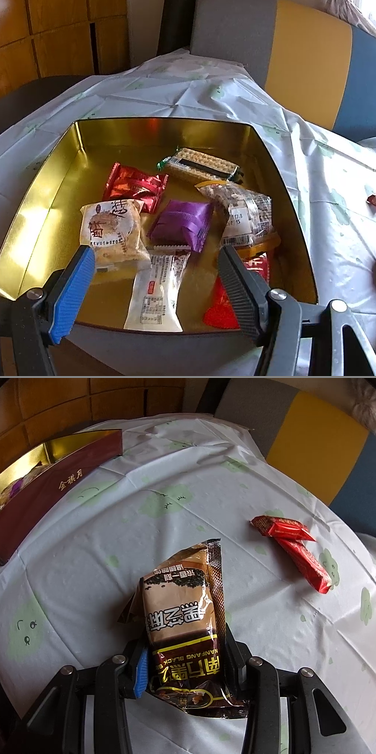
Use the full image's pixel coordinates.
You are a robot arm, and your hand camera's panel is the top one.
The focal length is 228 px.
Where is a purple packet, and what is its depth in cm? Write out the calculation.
Location: (182, 224)
Opposite edges: (155, 220), (208, 229)
Size in pixels = √((208 - 155)² + (229 - 220)²) = 54 px
Actual size ≈ 5.3 cm
Distance from the camera = focal length · actual size / size in pixels = 228 · 5.3 / 54 = 22.4 cm
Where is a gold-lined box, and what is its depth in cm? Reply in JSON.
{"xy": [43, 202], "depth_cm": 25.1}
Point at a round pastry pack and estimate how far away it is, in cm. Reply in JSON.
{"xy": [113, 229], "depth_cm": 22.0}
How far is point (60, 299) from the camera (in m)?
0.07
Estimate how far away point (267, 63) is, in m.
0.80
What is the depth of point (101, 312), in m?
0.18
